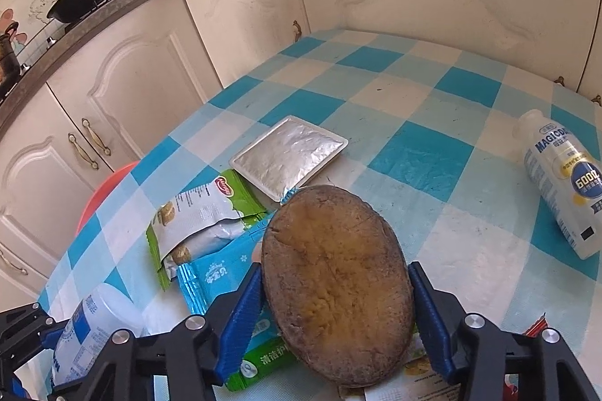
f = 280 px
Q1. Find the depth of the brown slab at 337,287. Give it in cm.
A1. 10 cm.

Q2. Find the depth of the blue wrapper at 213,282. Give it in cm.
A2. 12 cm.

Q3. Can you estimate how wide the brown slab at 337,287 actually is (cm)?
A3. 6 cm.

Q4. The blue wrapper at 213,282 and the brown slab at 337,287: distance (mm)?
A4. 66 mm.

